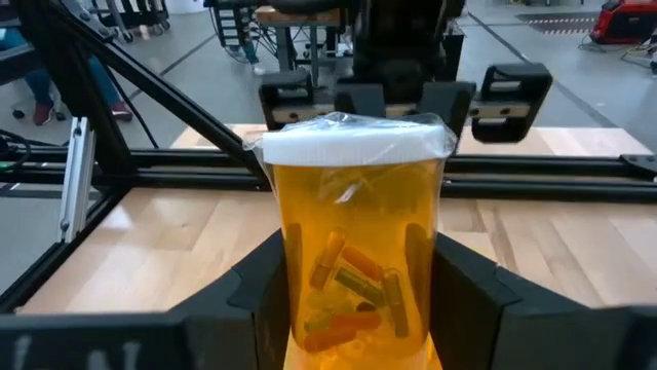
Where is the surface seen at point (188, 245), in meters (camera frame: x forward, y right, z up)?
(0.366, -0.153, -0.064)

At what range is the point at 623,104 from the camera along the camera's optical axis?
87.84 inches

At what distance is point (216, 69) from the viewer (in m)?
2.76

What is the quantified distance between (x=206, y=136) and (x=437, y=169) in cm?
35.0

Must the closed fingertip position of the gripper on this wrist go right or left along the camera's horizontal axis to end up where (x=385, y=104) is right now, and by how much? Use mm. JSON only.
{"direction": "right", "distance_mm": 23}

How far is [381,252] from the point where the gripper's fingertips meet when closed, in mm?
33

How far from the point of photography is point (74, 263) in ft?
1.15

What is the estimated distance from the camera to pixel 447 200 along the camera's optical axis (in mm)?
405

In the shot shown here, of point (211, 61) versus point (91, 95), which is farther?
point (211, 61)

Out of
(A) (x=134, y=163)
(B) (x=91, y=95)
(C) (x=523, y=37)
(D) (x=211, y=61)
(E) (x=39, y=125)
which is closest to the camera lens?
(B) (x=91, y=95)

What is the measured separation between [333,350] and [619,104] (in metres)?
2.98

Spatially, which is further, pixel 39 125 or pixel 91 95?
pixel 39 125

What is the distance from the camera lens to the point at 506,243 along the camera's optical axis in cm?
35.2

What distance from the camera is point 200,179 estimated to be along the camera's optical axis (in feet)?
1.43

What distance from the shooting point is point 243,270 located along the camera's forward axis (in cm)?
7.4

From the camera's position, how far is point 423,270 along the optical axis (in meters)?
0.08

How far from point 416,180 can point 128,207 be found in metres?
0.44

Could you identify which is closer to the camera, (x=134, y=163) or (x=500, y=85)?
(x=500, y=85)

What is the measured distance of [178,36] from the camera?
3.38 m

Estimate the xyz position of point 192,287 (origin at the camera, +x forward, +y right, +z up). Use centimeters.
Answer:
(32.2, -13.1, -9.7)

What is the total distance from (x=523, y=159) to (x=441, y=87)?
1.006 ft

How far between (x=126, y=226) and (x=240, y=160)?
0.15 m

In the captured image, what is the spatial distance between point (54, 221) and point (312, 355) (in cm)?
46.0

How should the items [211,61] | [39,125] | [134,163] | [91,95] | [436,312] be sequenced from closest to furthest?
[436,312] < [91,95] < [134,163] < [39,125] < [211,61]

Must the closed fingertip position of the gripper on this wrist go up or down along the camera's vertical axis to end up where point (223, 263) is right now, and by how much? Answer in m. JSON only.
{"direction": "down", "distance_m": 0.061}

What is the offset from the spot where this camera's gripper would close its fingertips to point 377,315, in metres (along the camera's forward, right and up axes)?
(-0.030, 0.001, -0.012)

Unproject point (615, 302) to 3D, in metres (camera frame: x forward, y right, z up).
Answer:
(0.293, 0.255, -0.103)
